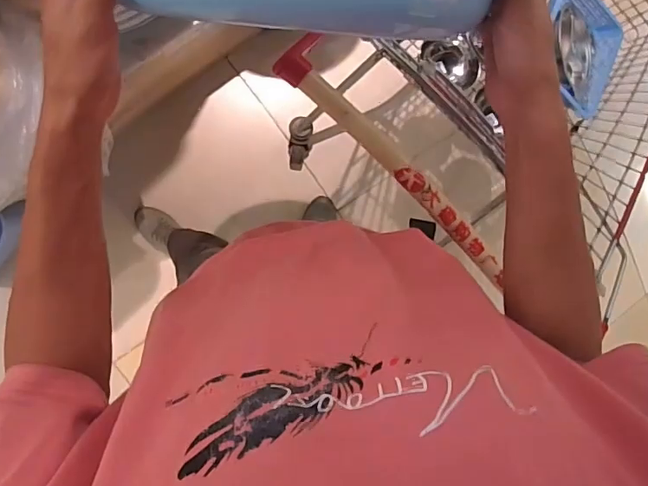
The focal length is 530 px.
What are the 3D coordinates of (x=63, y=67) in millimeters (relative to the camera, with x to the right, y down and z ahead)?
(-142, -107, 268)

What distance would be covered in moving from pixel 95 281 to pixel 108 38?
0.575ft

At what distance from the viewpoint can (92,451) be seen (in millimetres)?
267

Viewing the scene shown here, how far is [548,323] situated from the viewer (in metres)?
0.386

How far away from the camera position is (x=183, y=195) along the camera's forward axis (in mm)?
1441

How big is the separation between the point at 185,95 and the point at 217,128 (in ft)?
0.422

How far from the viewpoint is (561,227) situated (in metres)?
0.373

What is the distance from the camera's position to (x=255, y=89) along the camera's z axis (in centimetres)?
144.3

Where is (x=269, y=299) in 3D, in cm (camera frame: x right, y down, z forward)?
(-3.9, 4.1, 37.8)

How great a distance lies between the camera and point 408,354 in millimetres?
305

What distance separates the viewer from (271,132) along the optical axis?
1.461 metres

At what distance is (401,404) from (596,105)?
39.39 inches

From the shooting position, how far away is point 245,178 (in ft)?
4.783

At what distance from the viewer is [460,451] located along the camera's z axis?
9.06 inches

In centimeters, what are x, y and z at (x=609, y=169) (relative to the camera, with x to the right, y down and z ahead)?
(50.7, -14.6, 83.4)

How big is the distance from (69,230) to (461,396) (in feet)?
0.851
